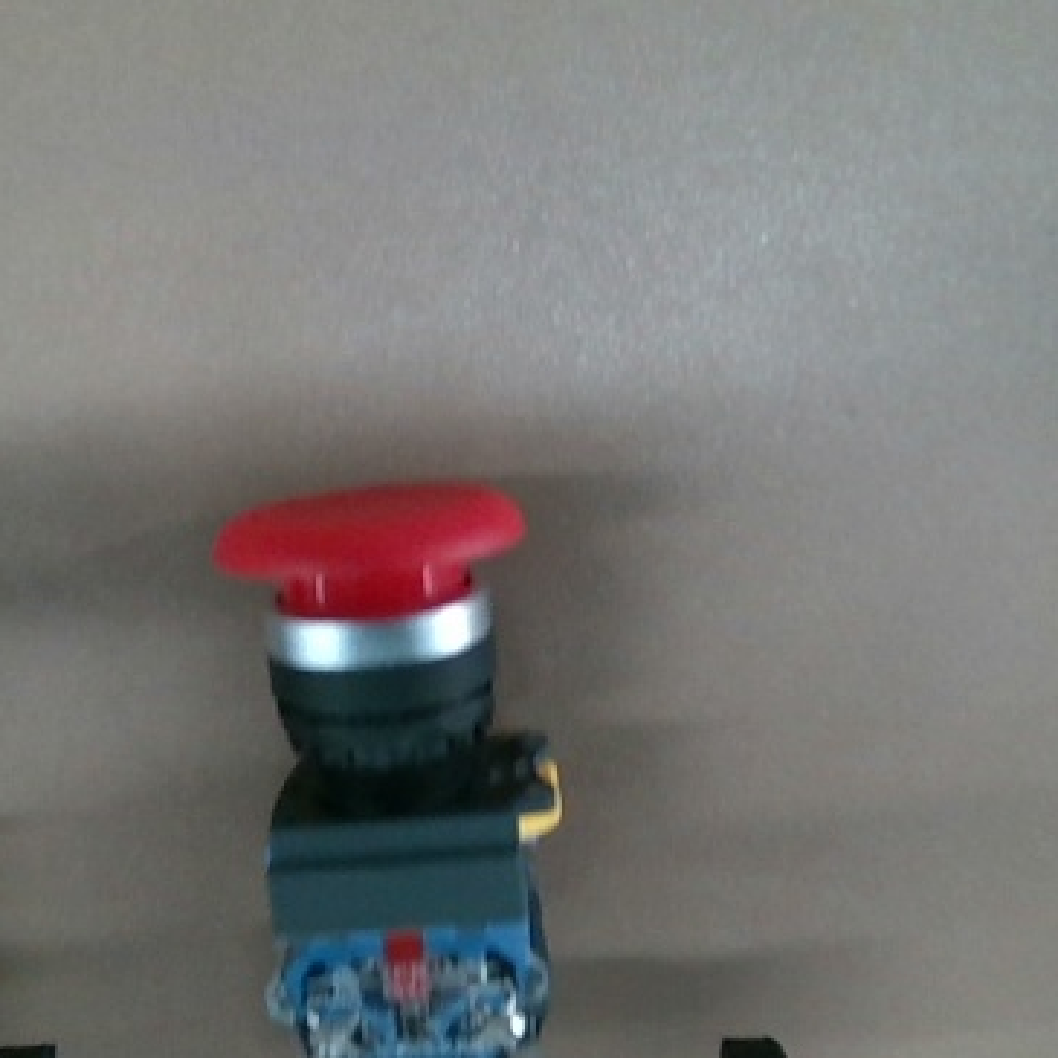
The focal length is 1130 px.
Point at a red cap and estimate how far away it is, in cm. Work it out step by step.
Position in the image: (384, 549)
Opposite edges: (222, 568), (519, 538)
Size in the image = √((519 − 222)² + (568 − 538)²) = 299 px
Actual size ≈ 3.7 cm
Distance from the camera = focal length × actual size ÷ size in the image = 1130 × 3.7 ÷ 299 = 14.0 cm
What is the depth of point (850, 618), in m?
0.165
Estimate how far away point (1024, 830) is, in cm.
17.1
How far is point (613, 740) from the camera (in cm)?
17.0
